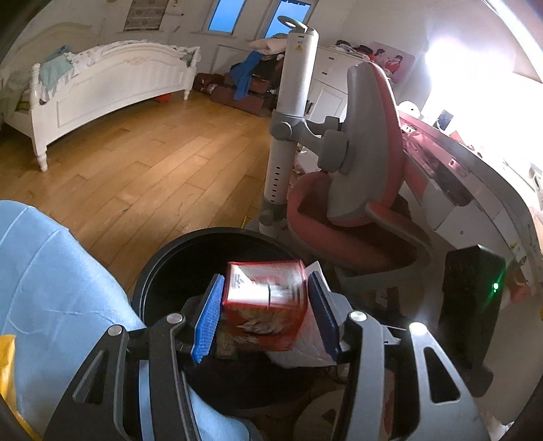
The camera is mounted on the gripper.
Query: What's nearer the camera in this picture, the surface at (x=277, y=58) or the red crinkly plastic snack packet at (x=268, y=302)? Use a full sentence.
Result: Looking at the surface at (x=277, y=58) and the red crinkly plastic snack packet at (x=268, y=302), the camera sits closer to the red crinkly plastic snack packet at (x=268, y=302).
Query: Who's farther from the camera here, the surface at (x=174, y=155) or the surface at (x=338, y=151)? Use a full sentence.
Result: Checking the surface at (x=174, y=155) against the surface at (x=338, y=151), the farther from the camera turns out to be the surface at (x=174, y=155).
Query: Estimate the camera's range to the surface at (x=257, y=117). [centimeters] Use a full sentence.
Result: The surface at (x=257, y=117) appears at a camera distance of 221.7 cm.
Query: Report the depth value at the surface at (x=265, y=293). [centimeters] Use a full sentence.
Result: Relative to the camera, the surface at (x=265, y=293) sits at a depth of 10.6 cm.
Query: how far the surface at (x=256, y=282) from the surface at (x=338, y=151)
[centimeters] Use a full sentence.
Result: The distance of the surface at (x=256, y=282) from the surface at (x=338, y=151) is about 39.1 cm.
